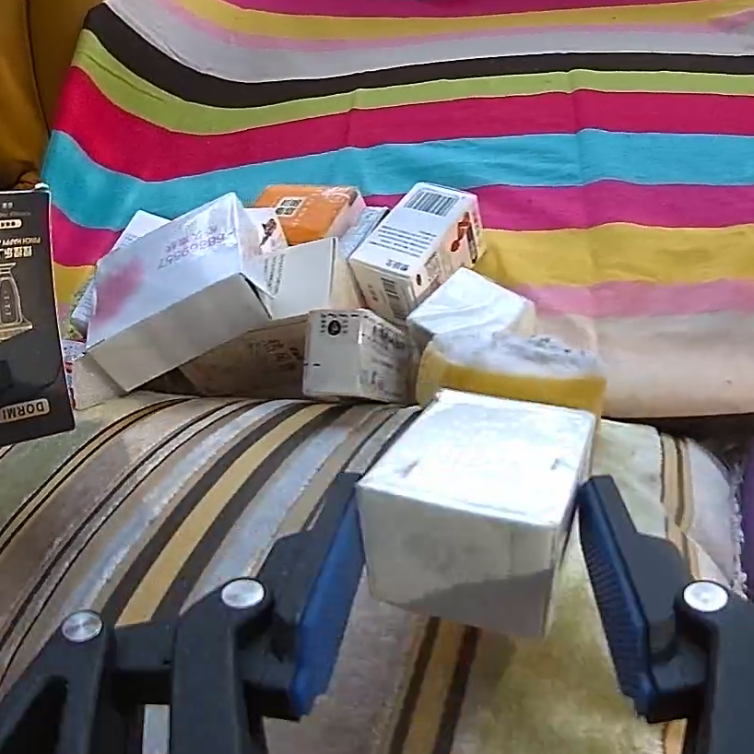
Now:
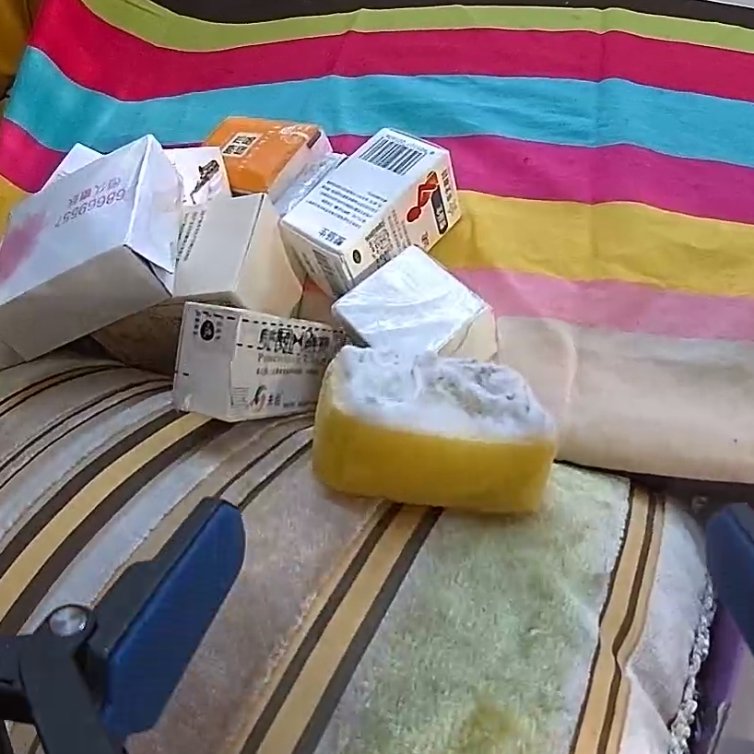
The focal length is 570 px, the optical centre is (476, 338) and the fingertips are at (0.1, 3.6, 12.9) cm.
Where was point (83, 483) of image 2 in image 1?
[227, 465]
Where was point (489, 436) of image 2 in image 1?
[560, 374]
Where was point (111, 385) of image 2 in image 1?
[215, 403]
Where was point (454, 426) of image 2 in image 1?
[535, 369]
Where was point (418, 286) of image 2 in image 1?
[473, 296]
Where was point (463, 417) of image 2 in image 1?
[537, 365]
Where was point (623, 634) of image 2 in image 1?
[680, 513]
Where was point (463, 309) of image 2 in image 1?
[512, 307]
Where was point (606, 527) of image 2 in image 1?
[649, 448]
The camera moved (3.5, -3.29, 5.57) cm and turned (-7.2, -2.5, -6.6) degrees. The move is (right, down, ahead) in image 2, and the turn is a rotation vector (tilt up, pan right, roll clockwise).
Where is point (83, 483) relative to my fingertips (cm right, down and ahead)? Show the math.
In image 1: (227, 465)
Lens distortion: too large to triangulate
Estimated depth ≈ 13.6 cm
Right of the camera ≈ -11.7 cm
Down from the camera ≈ 4.3 cm
Offset = (right, down, depth) - fingertips = (-11.7, 4.3, 13.6) - (0.1, 3.6, 12.9) = (-11.8, 0.7, 0.7) cm
Between the fingers? no
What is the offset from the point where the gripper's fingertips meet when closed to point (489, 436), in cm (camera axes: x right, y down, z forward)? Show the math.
In image 1: (560, 374)
Lens distortion: small
Without the rotation = (560, 374) rotated by (7.2, 2.5, 6.6) degrees = (585, 313)
Parallax in y = 313 - 436 = -123 px
Pixels from centre = 313 - 338 = -25 px
Depth = (focal length * move down - pixels from centre * move ahead) / parallax = (570 * (-3.29) - (-25) * 5.57) / (-123) = (-1875.3 - (-139.25)) / (-123) = -1736.05 / (-123) = 14.1 cm
Right of the camera = (x - centre x) * depth / focal length = (489 - 476) * 14.1 / 570 = 0.3 cm
Down from the camera = (y - centre y) * depth / focal length = (436 - 338) * 14.1 / 570 = 2.4 cm
Offset = (right, down, depth) - fingertips = (0.3, 2.4, 14.1) - (0.1, 3.6, 12.9) = (0.2, -1.2, 1.2) cm
Between the fingers? maybe
